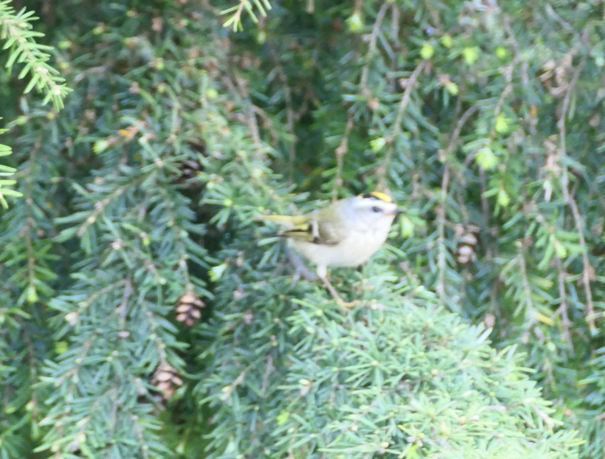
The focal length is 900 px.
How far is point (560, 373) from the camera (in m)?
0.540
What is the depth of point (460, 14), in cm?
54.0
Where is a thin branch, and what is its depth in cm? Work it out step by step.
Pixel: (571, 198)
Opposite edges: (583, 57), (590, 331)
Span in pixels = sqrt((590 - 583)**2 + (331 - 57)**2) = 274 px
Actual span ~ 15.9 cm
Depth = focal length * actual span / span in pixels = 900 * 15.9 / 274 = 52.2 cm
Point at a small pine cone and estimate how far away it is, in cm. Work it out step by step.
Pixel: (466, 243)
Opposite edges: (465, 264), (468, 224)
Span in pixels = sqrt((468 - 465)**2 + (264 - 224)**2) = 40 px
Actual span ~ 2.4 cm
Depth = focal length * actual span / span in pixels = 900 * 2.4 / 40 = 54.0 cm
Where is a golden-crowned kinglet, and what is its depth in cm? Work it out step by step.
Pixel: (341, 233)
Opposite edges: (296, 247), (400, 210)
Span in pixels = sqrt((400 - 296)**2 + (247 - 210)**2) = 110 px
Actual span ~ 7.2 cm
Depth = focal length * actual span / span in pixels = 900 * 7.2 / 110 = 58.9 cm
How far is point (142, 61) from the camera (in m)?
0.553
